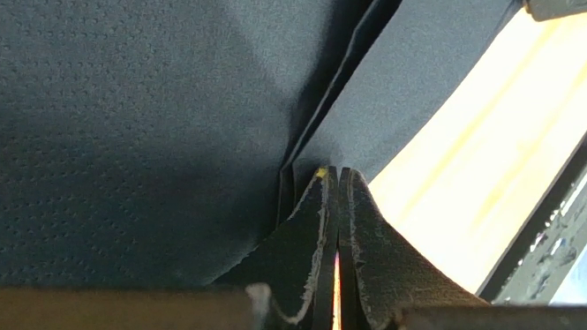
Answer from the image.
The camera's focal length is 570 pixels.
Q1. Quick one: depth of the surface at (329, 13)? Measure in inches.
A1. 4.9 in.

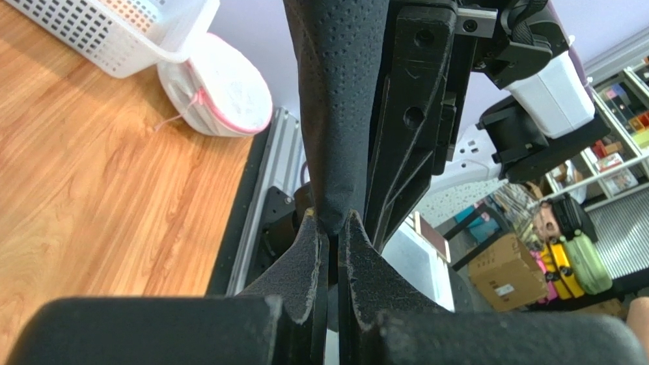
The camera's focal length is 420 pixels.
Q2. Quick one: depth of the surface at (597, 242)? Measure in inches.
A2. 161.4 in.

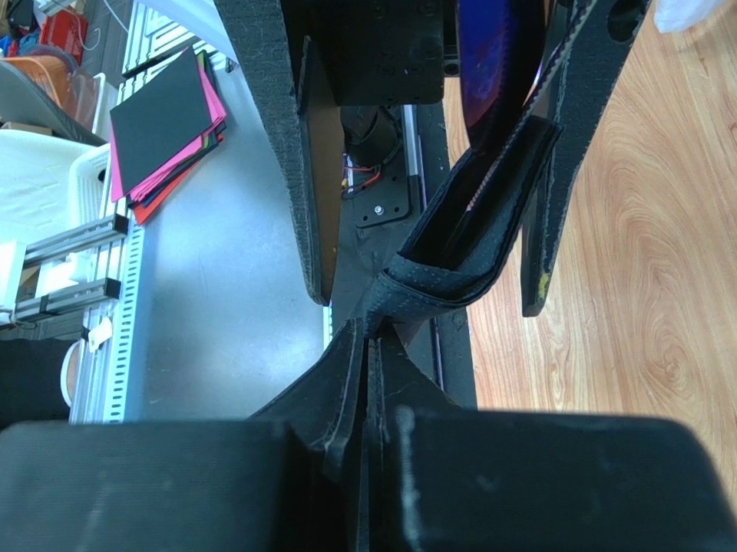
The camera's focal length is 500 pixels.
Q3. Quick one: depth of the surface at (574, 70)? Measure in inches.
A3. 4.8 in.

